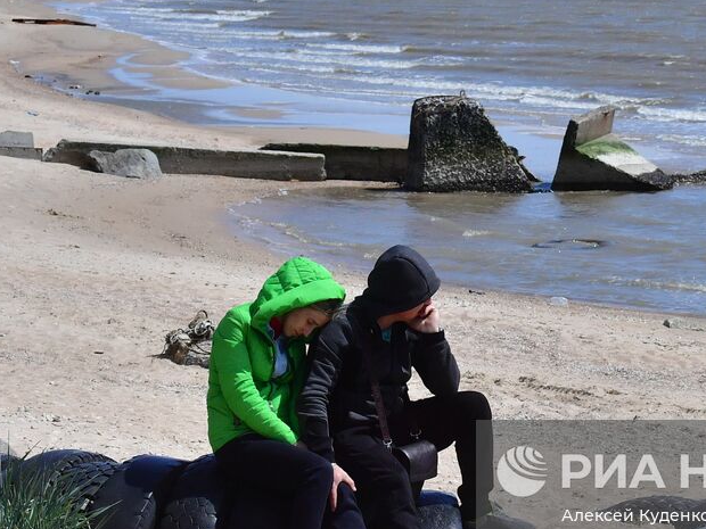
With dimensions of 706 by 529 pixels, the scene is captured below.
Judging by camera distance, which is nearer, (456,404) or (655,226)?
(456,404)

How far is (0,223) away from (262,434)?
353 inches

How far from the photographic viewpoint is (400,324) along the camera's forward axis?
574cm

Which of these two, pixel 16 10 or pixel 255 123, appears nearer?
pixel 255 123

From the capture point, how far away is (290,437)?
18.6 feet

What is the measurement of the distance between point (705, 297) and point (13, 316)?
590cm

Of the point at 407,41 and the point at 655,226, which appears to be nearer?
the point at 655,226

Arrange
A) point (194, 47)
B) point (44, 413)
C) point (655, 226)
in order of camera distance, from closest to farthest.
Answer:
point (44, 413), point (655, 226), point (194, 47)

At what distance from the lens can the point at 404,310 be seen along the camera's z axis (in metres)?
5.60

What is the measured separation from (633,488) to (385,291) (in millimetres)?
2513

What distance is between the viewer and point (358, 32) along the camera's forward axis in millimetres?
48952

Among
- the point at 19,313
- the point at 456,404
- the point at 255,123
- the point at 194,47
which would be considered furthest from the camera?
the point at 194,47

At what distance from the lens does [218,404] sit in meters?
5.85

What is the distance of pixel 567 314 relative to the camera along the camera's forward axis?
11978mm

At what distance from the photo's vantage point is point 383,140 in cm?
2233

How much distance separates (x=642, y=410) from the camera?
8944 mm

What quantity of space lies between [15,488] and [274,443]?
901 millimetres

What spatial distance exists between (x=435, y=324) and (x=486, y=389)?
145 inches

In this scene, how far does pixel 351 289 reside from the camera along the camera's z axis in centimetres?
1236

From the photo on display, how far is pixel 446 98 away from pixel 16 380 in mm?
10779

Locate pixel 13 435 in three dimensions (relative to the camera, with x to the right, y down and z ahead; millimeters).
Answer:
(-1610, 809, 7602)

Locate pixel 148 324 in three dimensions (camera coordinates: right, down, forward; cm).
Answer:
(-133, 39, 1037)

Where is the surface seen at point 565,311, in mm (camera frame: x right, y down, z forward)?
(1673, 370, 12219)
